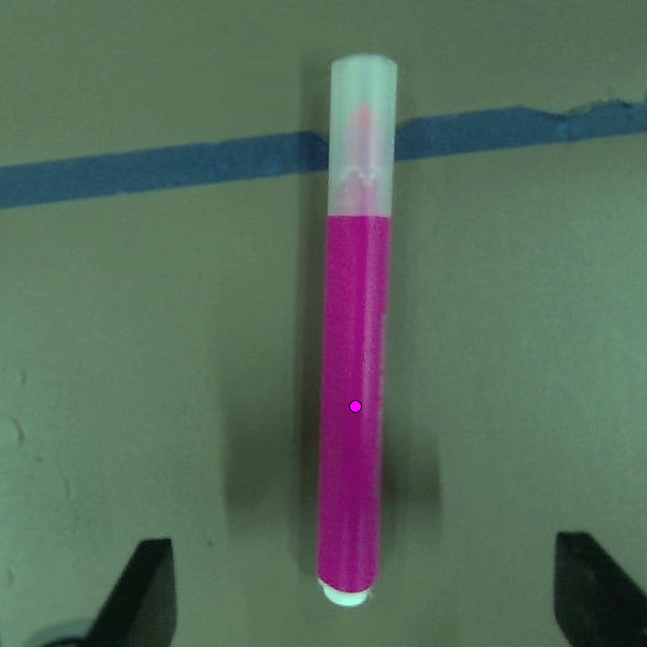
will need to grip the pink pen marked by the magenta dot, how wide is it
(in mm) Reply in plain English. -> I'd say 15 mm.
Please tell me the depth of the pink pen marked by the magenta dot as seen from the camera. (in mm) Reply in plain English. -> 151 mm.
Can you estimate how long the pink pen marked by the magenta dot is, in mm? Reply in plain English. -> That's around 132 mm.
